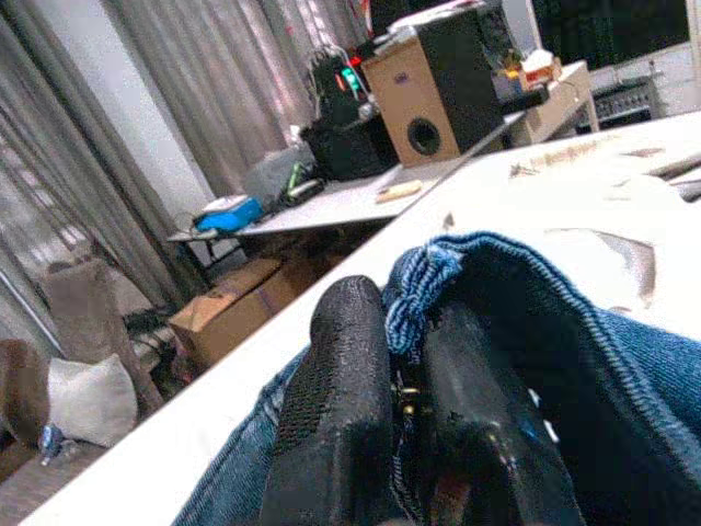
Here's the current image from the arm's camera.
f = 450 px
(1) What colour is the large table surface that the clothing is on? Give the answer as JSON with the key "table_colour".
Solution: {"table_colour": "white"}
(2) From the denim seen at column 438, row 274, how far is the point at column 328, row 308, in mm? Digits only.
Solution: 20
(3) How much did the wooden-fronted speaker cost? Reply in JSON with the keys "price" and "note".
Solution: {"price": null, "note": "The photo can't show what the speaker cost."}
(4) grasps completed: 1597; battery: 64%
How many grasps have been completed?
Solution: 1597 grasps have been completed.
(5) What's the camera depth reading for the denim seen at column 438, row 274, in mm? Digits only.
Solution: 75
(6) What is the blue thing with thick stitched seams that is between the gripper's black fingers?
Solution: It is a piece of denim clothing, probably a pair of jeans.
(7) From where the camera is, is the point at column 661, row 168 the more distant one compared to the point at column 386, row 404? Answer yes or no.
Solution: Yes
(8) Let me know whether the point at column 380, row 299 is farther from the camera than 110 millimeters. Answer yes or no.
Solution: No
